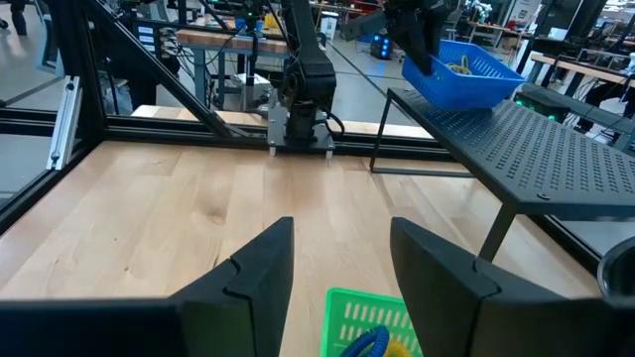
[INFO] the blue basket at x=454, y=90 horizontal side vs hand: right
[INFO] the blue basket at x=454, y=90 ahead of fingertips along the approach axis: 0.341 m
